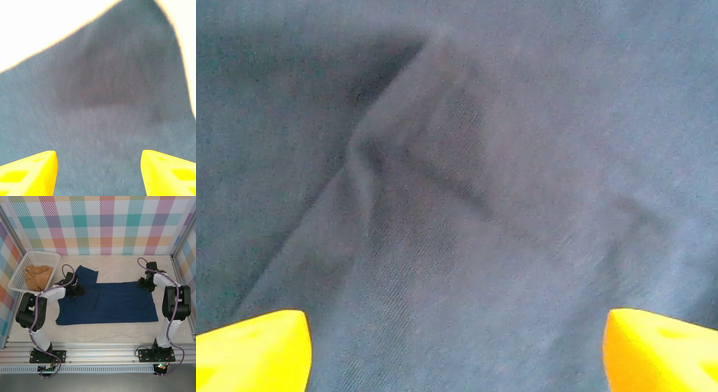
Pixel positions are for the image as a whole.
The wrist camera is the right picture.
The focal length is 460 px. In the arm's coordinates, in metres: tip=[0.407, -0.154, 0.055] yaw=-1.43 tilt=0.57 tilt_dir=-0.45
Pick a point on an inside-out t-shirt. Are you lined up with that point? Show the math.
Inside-out t-shirt: at (552, 58)
Going straight down, the gripper lands at: (413, 292)
Error right in the image ~ 0.042 m
Error up in the image ~ 0.067 m
Image right, in the arm's axes = (cos(yaw), sin(yaw)) = (cos(-1.43), sin(-1.43)) = (0.140, -0.990)
Image up, in the arm's axes = (-sin(yaw), cos(yaw)) = (0.990, 0.140)
Move = error right * image right + error up * image up = 0.042 * (0.140, -0.990) + 0.067 * (0.990, 0.140) = (0.072, -0.032) m
Target = tip + move = (0.407, -0.154) + (0.072, -0.032) = (0.479, -0.186) m
Length of the move = sqrt(0.072**2 + (-0.032)**2) = 0.079 m
Lined up (within 0.02 m)? 0.079 >= 0.02, so no
